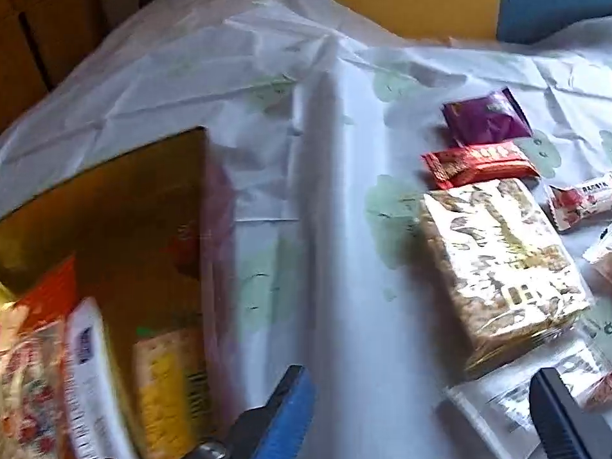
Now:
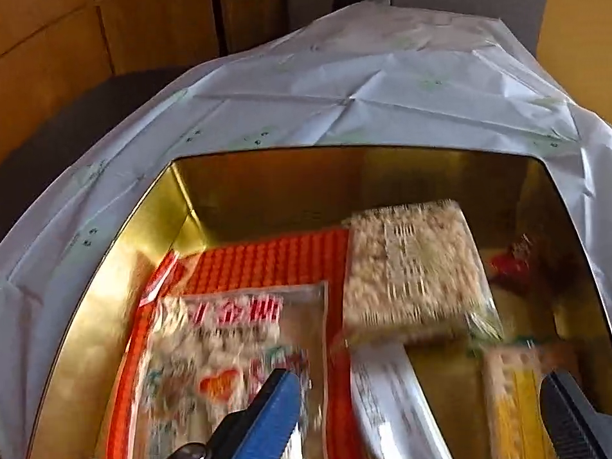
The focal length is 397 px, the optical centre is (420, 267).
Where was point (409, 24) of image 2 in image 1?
[186, 11]
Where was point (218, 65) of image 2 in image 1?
[20, 122]
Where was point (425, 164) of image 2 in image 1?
[115, 172]
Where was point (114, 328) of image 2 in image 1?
out of view
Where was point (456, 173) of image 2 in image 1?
[142, 169]
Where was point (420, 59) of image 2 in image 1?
[175, 49]
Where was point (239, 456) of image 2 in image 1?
on the gripper
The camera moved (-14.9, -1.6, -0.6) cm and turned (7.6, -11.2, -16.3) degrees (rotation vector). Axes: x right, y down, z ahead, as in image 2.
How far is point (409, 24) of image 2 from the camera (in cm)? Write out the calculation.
Match in image 1: (186, 11)
Lens distortion: too large to triangulate
Depth by eye ≈ 63.3 cm
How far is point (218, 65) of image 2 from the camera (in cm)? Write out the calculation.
Match in image 1: (20, 122)
Lens distortion: too large to triangulate
Depth by eye ≈ 48.9 cm
